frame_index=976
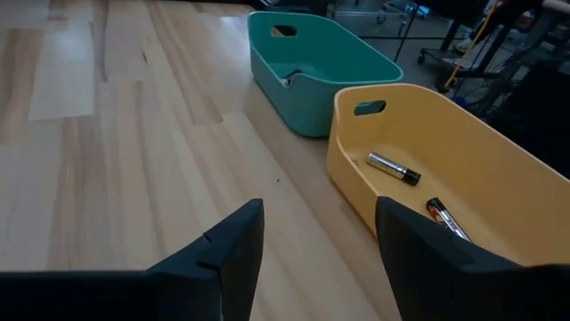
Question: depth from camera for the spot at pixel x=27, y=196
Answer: 16.5 cm

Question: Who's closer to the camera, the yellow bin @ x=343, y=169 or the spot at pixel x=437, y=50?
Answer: the yellow bin @ x=343, y=169

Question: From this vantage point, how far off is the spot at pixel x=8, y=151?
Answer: 18.6 cm

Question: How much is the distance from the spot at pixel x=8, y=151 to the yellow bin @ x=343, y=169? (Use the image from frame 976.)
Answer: 21.6 cm

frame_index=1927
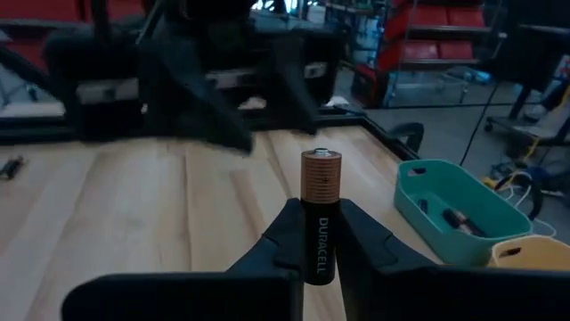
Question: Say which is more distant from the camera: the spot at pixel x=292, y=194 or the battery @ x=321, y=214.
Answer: the spot at pixel x=292, y=194

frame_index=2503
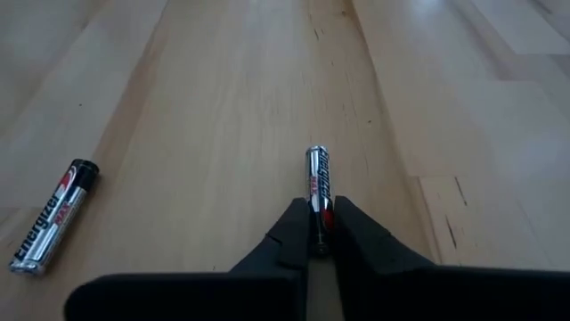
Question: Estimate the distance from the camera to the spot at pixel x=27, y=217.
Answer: 10.6 cm

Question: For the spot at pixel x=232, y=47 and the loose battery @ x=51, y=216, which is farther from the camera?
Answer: the spot at pixel x=232, y=47

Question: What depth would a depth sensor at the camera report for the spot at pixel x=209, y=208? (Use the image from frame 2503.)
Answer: 10.9 cm

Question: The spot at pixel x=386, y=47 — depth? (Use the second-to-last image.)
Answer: 319.0 cm

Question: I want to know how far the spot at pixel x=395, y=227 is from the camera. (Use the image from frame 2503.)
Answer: 10.5 cm

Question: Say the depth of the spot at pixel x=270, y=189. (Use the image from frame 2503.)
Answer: 11.4 cm

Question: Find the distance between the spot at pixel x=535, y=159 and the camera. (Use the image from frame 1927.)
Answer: 233.5 cm

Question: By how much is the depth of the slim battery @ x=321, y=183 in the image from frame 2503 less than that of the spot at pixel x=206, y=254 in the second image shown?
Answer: 21.6 cm

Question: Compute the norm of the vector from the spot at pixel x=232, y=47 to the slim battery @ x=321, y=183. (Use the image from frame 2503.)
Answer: 10.4 cm

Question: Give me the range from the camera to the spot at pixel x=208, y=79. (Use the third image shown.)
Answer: 15.0 cm

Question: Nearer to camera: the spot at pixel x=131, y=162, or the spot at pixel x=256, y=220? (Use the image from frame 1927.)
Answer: the spot at pixel x=256, y=220

